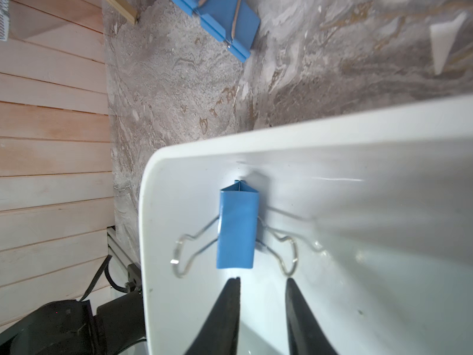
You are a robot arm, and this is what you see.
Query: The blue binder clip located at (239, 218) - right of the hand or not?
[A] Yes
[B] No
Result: B
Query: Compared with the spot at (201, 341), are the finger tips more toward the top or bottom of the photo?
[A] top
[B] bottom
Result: A
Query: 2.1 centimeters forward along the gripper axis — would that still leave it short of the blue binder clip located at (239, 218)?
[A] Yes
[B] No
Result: A
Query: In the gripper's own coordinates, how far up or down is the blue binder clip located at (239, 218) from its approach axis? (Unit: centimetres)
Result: 0.9 centimeters up
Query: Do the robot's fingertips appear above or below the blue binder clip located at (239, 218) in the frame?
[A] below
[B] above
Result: A
